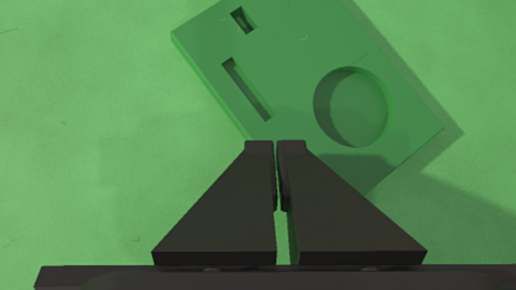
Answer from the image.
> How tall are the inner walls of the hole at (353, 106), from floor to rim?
0.006 metres
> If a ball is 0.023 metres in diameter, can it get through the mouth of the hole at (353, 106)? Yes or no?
yes
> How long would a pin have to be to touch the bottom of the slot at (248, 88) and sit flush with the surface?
0.004 metres
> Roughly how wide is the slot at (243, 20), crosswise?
0.006 metres
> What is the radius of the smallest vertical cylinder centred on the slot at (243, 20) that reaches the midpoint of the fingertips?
0.054 metres
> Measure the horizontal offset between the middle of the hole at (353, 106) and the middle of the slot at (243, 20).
0.055 metres
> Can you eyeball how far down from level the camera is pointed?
78°
